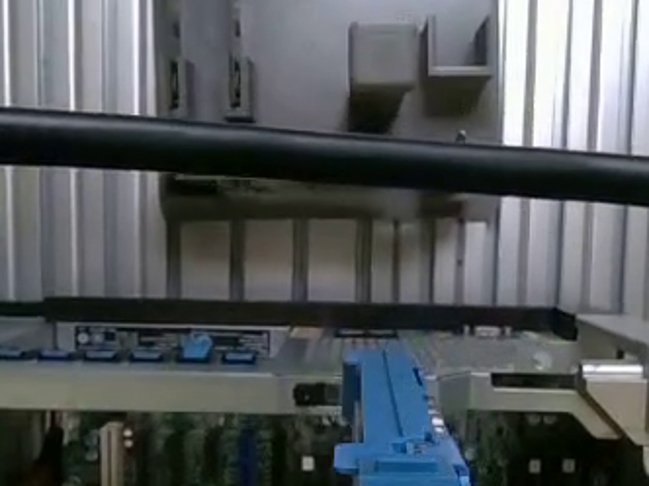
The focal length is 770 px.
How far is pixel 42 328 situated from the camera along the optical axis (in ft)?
1.479

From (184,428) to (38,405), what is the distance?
0.163 metres

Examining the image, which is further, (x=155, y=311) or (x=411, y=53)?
(x=155, y=311)

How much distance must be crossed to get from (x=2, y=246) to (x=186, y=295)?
11.9 centimetres

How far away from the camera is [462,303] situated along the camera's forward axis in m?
0.480

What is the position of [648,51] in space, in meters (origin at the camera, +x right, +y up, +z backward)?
(0.198, 0.117, -0.475)

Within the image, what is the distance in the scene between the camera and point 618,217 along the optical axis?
18.76 inches

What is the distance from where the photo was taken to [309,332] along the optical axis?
0.447 metres

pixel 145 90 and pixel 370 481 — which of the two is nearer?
pixel 370 481

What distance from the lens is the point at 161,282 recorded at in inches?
19.04

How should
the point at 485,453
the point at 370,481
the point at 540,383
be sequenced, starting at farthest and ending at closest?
1. the point at 485,453
2. the point at 540,383
3. the point at 370,481

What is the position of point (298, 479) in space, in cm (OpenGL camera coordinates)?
(-1.6, -14.5, -46.3)

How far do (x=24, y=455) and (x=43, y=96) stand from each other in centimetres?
21.7

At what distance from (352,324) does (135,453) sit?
155 mm

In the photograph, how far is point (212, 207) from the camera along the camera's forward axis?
18.90 inches

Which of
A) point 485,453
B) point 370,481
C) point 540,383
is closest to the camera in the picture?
point 370,481

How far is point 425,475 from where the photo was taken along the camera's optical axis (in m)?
0.127

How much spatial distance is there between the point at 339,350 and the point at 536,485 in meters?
0.171

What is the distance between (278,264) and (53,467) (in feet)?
0.585

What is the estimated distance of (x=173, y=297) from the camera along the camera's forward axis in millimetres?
483

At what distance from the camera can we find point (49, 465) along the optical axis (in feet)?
1.413

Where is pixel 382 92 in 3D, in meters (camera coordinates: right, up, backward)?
(0.026, 0.067, -0.351)

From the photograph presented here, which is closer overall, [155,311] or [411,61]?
[411,61]
